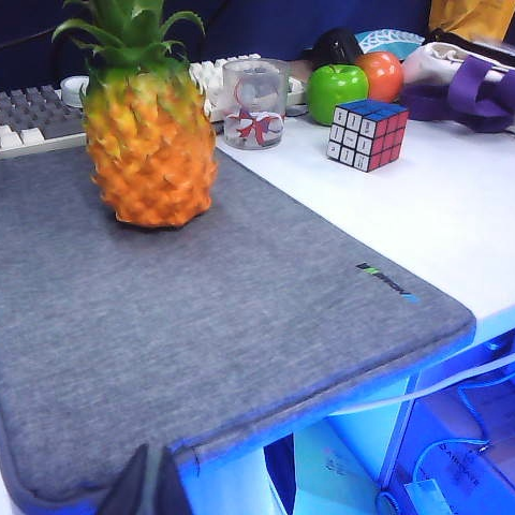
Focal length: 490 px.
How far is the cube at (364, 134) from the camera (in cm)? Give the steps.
Physical size ≈ 7.8 cm
Edges: (332, 127), (401, 142)
Size in the image = √((401 − 332)² + (142 − 127)²) = 71 px
Depth = focal length × physical size ÷ size in the image = 490 × 7.8 ÷ 71 = 53.8 cm
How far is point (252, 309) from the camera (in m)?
0.303
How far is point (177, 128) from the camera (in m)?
0.350
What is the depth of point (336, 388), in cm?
25.0
